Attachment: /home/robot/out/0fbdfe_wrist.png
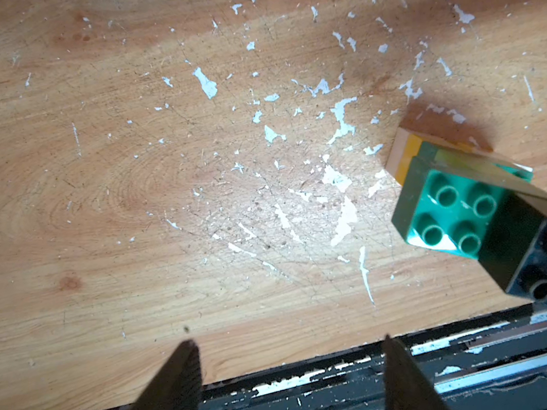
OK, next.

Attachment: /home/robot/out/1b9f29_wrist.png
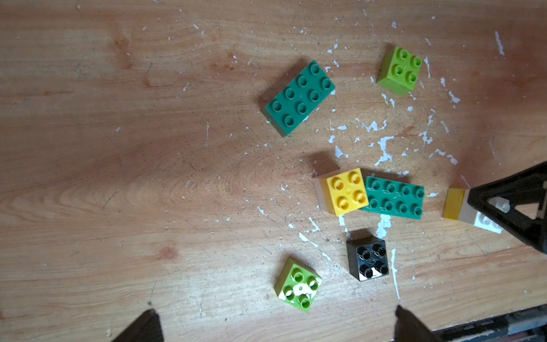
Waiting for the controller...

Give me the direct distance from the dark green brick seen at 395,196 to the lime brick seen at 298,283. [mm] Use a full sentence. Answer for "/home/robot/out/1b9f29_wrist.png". Measured in 3D, the distance from the dark green brick seen at 395,196 to the lime brick seen at 298,283 is 120 mm.
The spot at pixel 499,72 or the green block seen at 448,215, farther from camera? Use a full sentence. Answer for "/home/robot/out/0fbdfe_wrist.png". Ranking the spot at pixel 499,72 and the green block seen at 448,215 by depth, the farther comes out as the spot at pixel 499,72.
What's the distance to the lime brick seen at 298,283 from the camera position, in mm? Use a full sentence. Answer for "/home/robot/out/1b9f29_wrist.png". The scene depth at the lime brick seen at 298,283 is 229 mm.
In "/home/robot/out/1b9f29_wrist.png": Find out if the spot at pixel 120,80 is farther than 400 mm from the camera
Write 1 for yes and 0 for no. 0
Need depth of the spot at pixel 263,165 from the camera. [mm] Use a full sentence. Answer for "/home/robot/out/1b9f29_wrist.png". Judging by eye, the spot at pixel 263,165 is 250 mm from the camera.
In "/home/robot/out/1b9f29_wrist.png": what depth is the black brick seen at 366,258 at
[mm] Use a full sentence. The z-distance from the camera to the black brick seen at 366,258 is 242 mm.
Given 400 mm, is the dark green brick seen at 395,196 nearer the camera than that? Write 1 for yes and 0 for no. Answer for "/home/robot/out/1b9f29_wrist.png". 1
